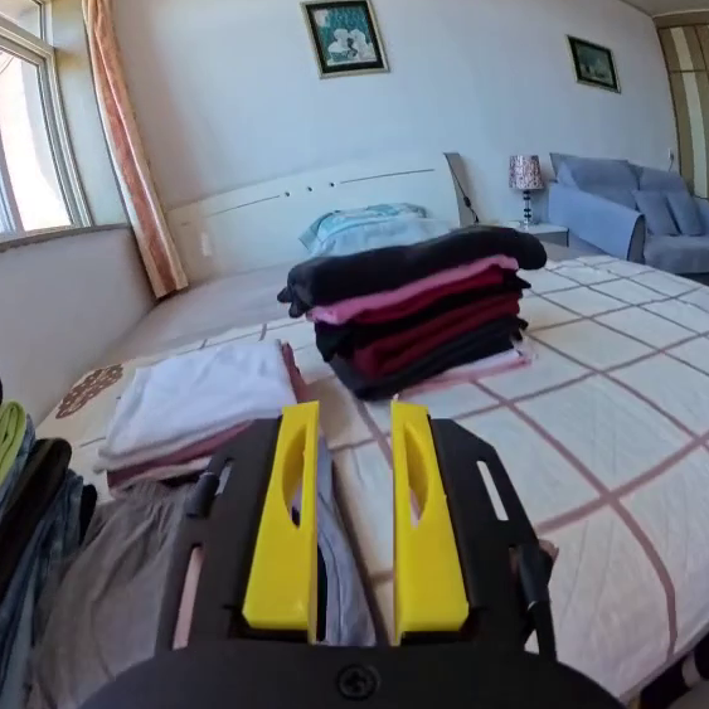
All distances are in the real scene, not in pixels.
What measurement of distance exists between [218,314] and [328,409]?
3.319 feet

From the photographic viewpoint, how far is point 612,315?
738 mm

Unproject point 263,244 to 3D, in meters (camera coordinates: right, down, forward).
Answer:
(-0.615, -0.768, 2.361)

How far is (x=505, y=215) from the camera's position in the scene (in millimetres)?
2569

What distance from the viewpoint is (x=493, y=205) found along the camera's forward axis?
2.533m

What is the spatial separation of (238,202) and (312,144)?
2.100 feet

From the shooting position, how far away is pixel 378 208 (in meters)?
2.282

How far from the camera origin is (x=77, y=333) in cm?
119.4

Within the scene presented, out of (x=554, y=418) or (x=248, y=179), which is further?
(x=248, y=179)

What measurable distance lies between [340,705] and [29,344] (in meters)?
1.394

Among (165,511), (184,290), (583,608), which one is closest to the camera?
(583,608)

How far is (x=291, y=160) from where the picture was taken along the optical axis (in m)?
2.235

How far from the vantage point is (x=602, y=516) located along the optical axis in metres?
0.293

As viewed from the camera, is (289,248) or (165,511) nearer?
(165,511)

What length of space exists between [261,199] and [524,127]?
2104 mm

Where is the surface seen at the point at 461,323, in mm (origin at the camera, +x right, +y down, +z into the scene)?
(171, -53, 556)

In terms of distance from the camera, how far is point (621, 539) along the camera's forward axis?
0.263 metres

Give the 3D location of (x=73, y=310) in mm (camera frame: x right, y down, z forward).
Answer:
(-1163, -230, 1199)

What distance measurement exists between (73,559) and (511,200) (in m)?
3.115

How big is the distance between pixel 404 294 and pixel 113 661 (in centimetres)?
55.3

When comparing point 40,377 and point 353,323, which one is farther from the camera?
point 40,377

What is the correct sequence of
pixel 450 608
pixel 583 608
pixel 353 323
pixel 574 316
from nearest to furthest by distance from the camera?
pixel 450 608 < pixel 583 608 < pixel 353 323 < pixel 574 316

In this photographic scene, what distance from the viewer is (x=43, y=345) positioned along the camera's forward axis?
964mm
